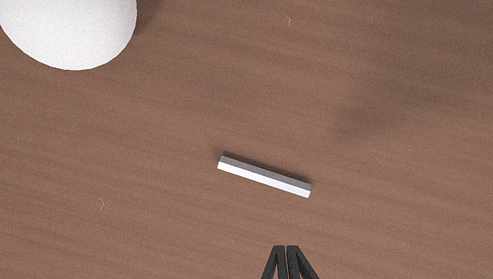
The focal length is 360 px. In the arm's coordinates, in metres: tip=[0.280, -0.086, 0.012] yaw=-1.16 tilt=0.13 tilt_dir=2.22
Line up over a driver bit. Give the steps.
Driver bit: pixel (264, 176)
Spot straight below the gripper: (290, 186)
Gap right in the image: about -0.014 m
Gap up in the image: about 0.005 m
Image right, in the arm's axes = (cos(yaw), sin(yaw)) = (cos(-1.16), sin(-1.16)) = (0.399, -0.917)
Image up, in the arm's axes = (-sin(yaw), cos(yaw)) = (0.917, 0.399)
Move = gap right * image right + gap up * image up = -0.014 * (0.399, -0.917) + 0.005 * (0.917, 0.399) = (-0.001, 0.015) m
New position = tip + move = (0.280, -0.086) + (-0.001, 0.015) = (0.279, -0.071) m
Length of the move = sqrt((-0.001)^2 + 0.015^2) = 0.015 m
Lined up before moving (within 0.02 m)? 0.015 < 0.02, so yes
